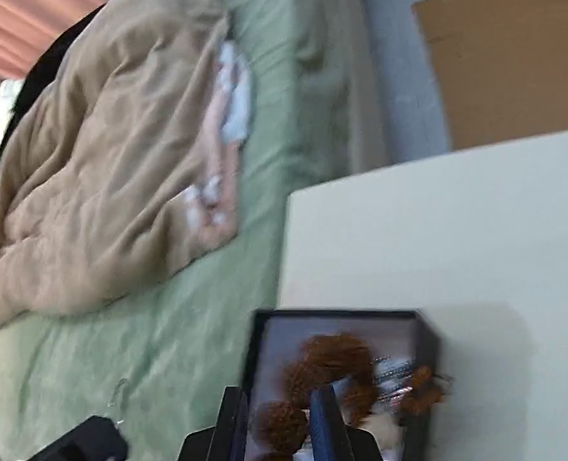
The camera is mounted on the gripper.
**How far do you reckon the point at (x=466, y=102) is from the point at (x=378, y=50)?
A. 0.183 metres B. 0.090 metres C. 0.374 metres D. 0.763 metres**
C

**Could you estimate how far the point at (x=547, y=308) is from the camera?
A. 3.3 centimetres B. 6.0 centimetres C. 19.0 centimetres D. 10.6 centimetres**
C

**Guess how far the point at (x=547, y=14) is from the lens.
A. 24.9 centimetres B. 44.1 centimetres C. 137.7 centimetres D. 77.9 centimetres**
D

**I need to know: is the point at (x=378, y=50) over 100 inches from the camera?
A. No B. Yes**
A

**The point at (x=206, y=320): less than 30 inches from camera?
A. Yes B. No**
A

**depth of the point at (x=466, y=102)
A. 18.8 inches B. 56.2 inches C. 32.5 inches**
C

